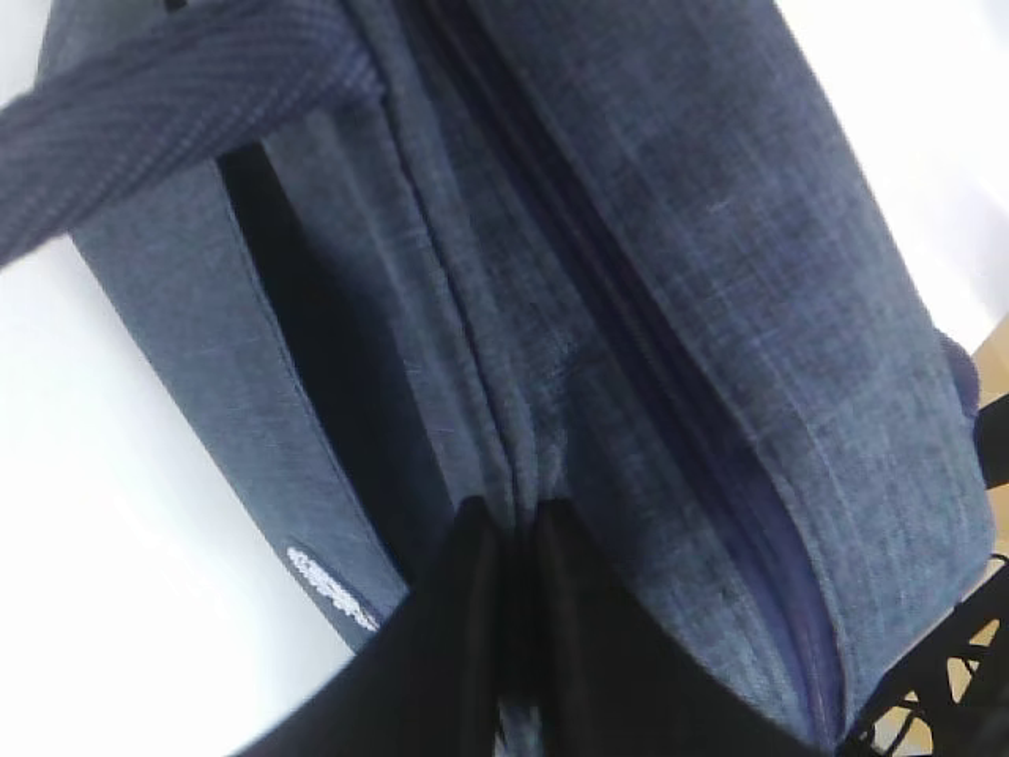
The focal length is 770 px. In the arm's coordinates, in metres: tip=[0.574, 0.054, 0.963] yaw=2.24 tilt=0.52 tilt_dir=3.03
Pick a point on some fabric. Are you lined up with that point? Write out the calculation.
Fabric: pixel (754, 284)
Going straight down, the gripper lands at: (343, 438)
Error right in the picture ≈ 0.028 m
Error up in the picture ≈ 0.042 m
Picture right, in the arm's axes = (cos(yaw), sin(yaw)) = (cos(2.24), sin(2.24)) = (-0.620, 0.784)
Picture up, in the arm's axes = (-sin(yaw), cos(yaw)) = (-0.784, -0.620)
Move = error right * picture right + error up * picture up = 0.028 * (-0.620, 0.784) + 0.042 * (-0.784, -0.620) = (-0.050, -0.004) m
New position = tip + move = (0.574, 0.054) + (-0.050, -0.004) = (0.524, 0.050) m
Length of the move = sqrt((-0.050)^2 + (-0.004)^2) = 0.050 m
Lined up (within 0.02 m)? 0.050 >= 0.02, so no
